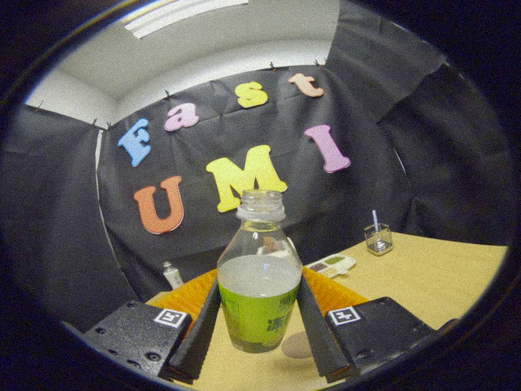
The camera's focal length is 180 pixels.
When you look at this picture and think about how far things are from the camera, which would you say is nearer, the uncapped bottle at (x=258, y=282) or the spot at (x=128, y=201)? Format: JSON {"estimate": "uncapped bottle at (x=258, y=282)"}
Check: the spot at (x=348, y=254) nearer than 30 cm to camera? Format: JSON {"estimate": false}
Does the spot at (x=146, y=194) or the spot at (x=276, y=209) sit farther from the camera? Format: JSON {"estimate": "spot at (x=146, y=194)"}
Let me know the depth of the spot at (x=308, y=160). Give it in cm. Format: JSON {"estimate_cm": 77.6}
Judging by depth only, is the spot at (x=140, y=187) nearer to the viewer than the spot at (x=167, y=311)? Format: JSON {"estimate": false}
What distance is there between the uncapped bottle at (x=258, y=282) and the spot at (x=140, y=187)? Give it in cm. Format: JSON {"estimate_cm": 93.6}
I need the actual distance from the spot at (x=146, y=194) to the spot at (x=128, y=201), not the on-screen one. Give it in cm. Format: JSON {"estimate_cm": 12.7}
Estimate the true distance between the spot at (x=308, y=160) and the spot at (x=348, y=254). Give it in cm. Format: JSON {"estimate_cm": 49.8}
